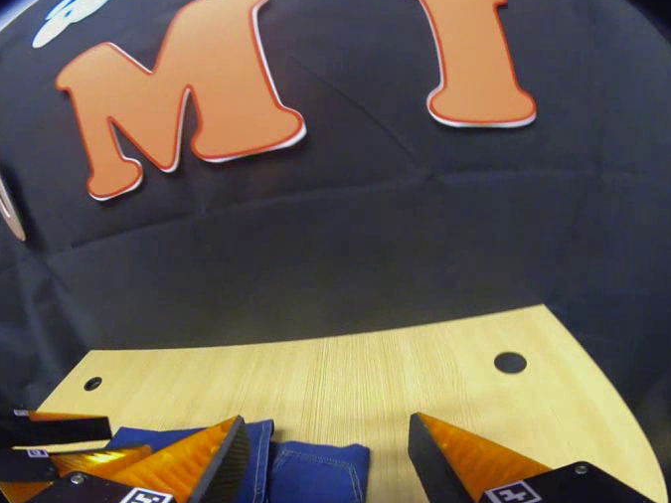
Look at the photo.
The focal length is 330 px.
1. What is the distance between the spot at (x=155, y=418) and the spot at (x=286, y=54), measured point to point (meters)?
0.670
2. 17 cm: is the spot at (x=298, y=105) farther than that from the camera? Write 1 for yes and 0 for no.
1
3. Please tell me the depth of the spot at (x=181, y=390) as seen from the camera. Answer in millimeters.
485
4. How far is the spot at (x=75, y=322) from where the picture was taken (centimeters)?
56.9
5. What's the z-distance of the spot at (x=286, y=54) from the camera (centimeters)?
32.7
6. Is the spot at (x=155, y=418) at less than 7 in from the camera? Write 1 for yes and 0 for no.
0
